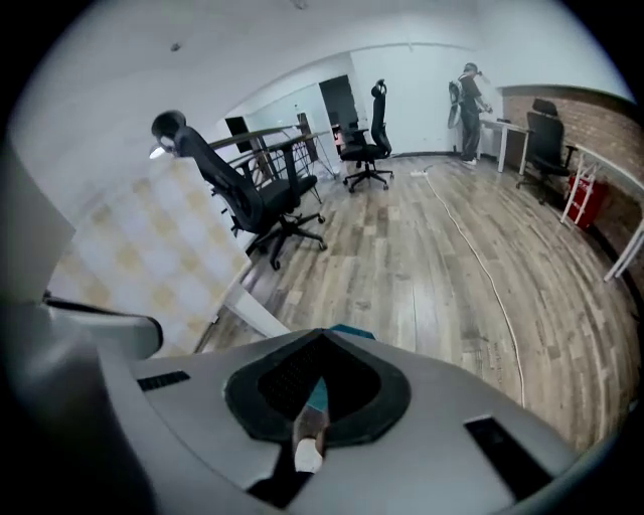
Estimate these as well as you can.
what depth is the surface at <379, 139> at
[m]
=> 1.317 m
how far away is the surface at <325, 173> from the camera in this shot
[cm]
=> 227.6 cm
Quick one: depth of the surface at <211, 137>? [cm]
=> 311.8 cm
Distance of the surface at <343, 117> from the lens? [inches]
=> 138.2 in
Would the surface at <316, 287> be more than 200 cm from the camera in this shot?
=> no
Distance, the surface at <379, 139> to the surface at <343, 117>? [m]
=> 3.541 m
